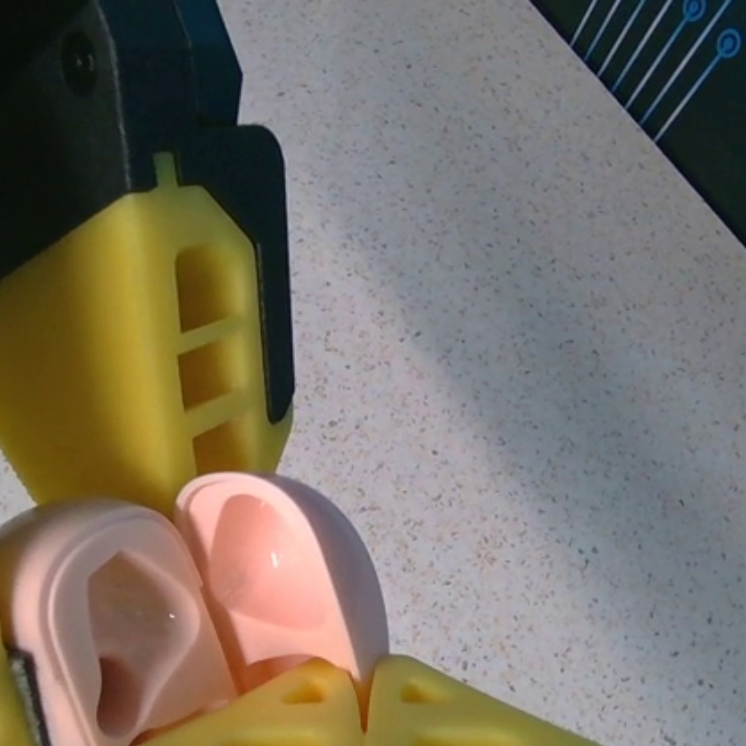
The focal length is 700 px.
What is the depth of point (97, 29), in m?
0.069
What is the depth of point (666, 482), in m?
0.436
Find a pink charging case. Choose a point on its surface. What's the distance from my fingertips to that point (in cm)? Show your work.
Where the fingertips would meet: pixel (366, 695), depth ≈ 9.3 cm
Pink charging case: pixel (140, 625), depth ≈ 8.1 cm
Ahead = object depth - fingertip depth = 8.1 - 9.3 = -1.2 cm
Right of the fingertips ≈ -2.6 cm
Down from the fingertips ≈ -1.3 cm
Straight-line distance = √(ahead² + right² + down²) = √((-1.2)² + (-2.6)² + (-1.3)²) = 3.1 cm
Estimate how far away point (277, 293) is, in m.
0.094
